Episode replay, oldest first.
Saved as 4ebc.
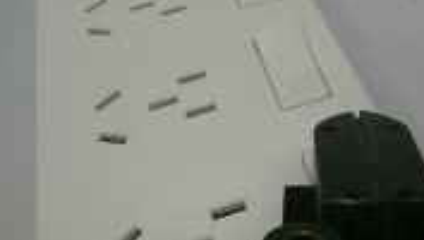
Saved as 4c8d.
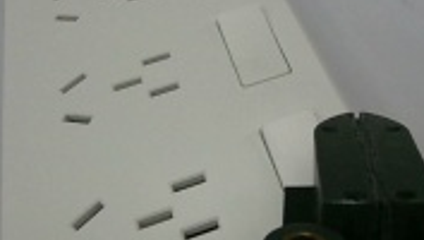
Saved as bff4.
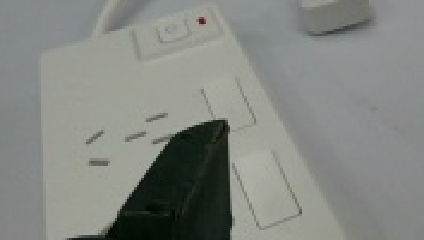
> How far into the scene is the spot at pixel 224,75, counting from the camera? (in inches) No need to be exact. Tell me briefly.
Depth: 8 inches.
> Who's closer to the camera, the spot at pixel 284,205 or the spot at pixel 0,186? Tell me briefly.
Closer: the spot at pixel 284,205
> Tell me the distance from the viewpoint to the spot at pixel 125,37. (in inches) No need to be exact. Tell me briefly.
Estimated at 10 inches.
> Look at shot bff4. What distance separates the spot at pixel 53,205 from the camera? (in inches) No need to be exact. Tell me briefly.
Roughly 7 inches.
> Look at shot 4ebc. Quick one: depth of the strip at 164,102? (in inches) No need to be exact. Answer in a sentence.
The camera is 6 inches from the strip at 164,102.
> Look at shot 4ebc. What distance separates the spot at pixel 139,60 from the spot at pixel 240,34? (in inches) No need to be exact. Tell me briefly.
Just about 1 inch.
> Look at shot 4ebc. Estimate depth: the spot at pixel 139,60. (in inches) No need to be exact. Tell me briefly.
Approximately 6 inches.
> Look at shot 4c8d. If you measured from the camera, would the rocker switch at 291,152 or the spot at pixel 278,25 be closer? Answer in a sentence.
The rocker switch at 291,152 is closest.
